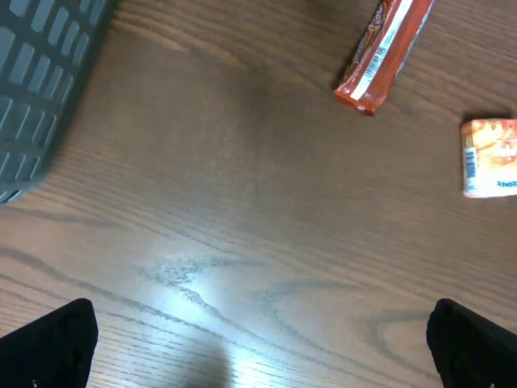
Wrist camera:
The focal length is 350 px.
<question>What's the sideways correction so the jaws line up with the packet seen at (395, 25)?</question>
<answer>Right by 12.6 cm</answer>
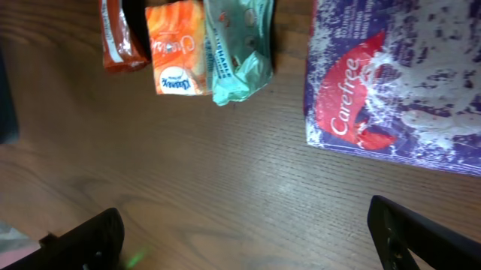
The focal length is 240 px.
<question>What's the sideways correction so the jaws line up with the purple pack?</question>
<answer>Right by 7.5 cm</answer>
